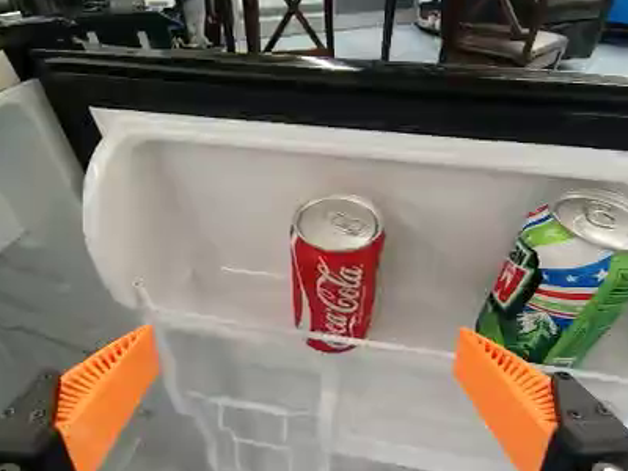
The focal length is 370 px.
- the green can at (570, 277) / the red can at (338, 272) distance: 4.7 inches
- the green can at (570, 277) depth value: 7.5 inches
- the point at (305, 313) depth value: 9.8 inches
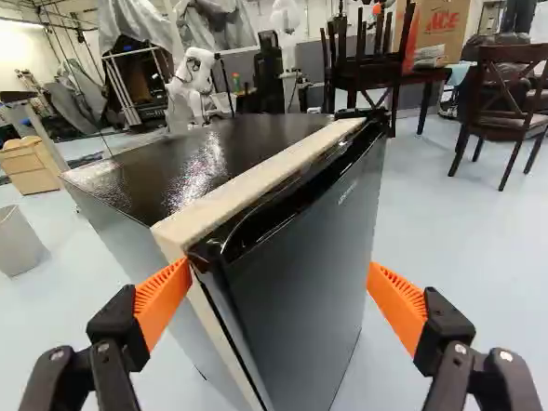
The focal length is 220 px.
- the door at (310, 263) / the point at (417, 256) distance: 44.1 inches
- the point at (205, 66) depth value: 85.9 inches
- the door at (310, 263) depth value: 11.1 inches
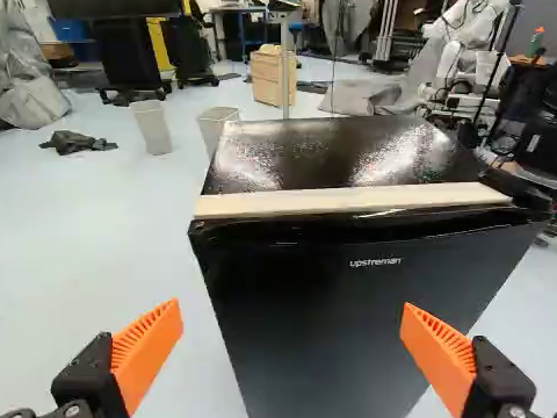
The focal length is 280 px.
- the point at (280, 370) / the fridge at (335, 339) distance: 5.8 inches
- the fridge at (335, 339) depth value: 18.5 inches
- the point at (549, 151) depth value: 49.7 inches
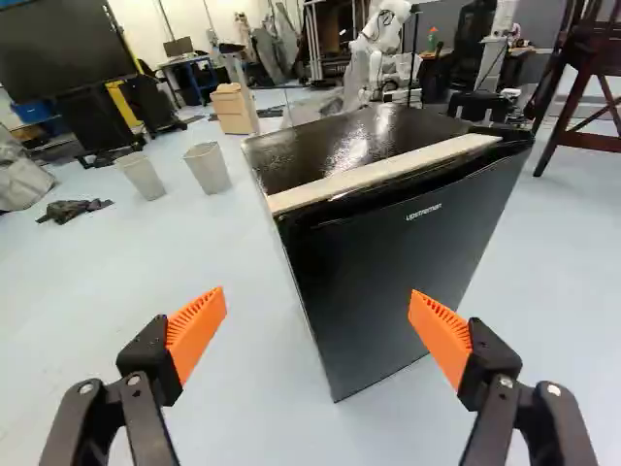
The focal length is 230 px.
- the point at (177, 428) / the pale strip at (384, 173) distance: 42.3 inches
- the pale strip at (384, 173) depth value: 14.4 inches
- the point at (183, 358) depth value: 4.8 inches
